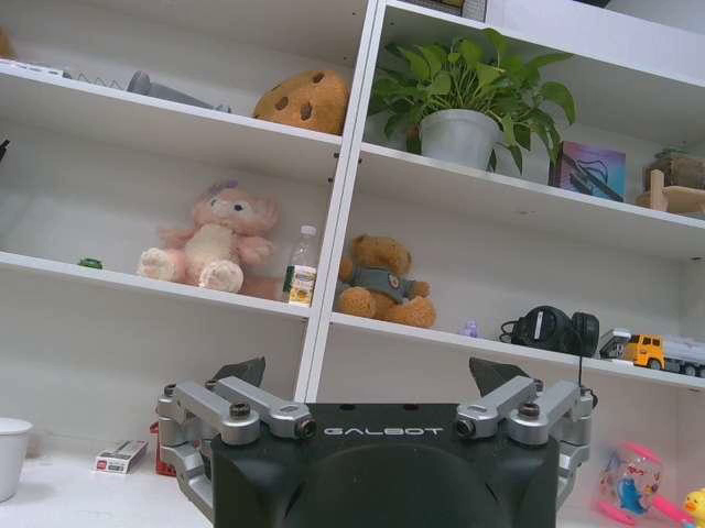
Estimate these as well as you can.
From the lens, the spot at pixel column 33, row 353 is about 36.9 inches away.
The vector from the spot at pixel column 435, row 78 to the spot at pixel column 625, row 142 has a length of 28.9 inches.
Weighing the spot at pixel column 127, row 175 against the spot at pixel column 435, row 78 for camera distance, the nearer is the spot at pixel column 435, row 78.
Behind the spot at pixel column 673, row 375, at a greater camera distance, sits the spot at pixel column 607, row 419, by 8.5 inches.
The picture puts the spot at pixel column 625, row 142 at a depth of 47.7 inches.
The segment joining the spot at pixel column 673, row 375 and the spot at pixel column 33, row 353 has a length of 53.2 inches.
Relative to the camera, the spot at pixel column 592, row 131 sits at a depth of 47.3 inches.
